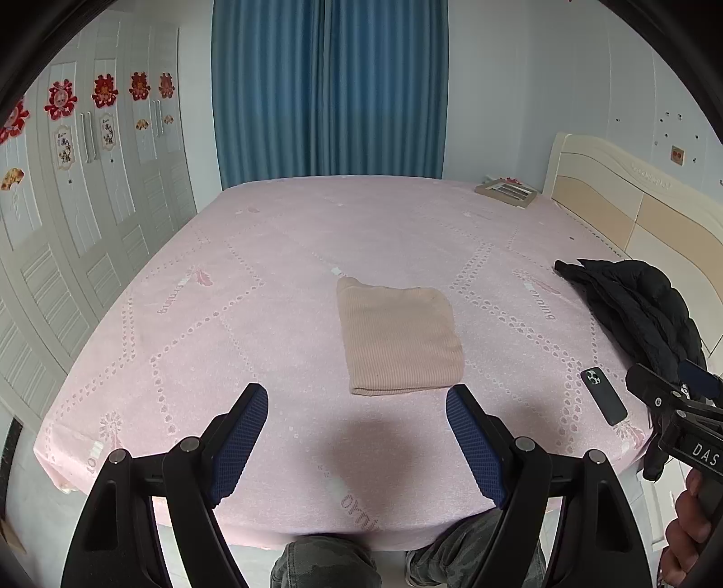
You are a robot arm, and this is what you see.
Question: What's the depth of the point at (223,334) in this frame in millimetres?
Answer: about 539 millimeters

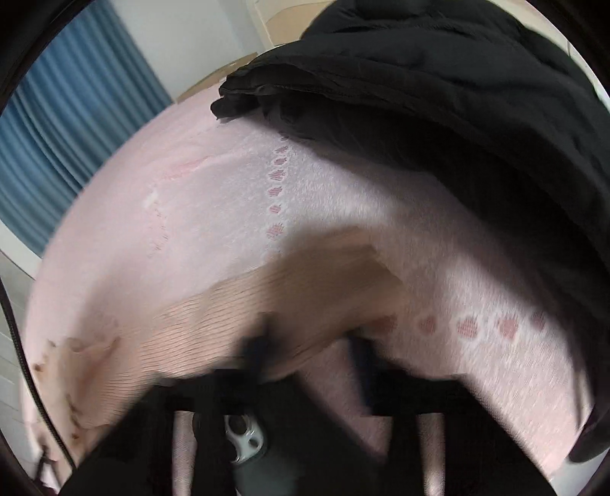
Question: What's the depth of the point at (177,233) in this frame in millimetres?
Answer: about 214 millimeters

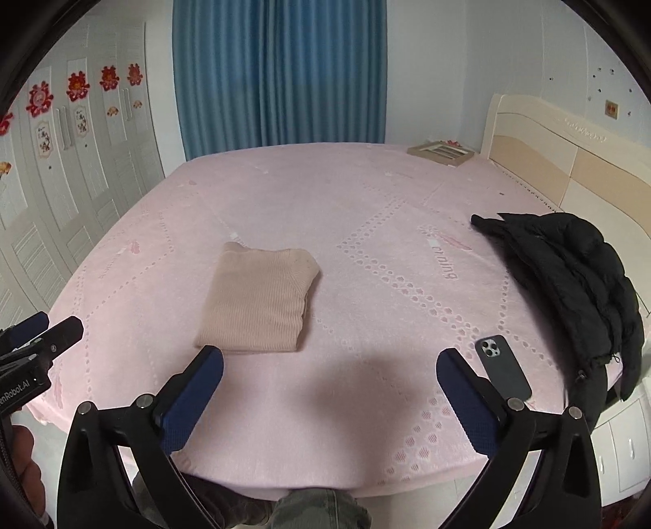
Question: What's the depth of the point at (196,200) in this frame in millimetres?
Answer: about 882 millimeters

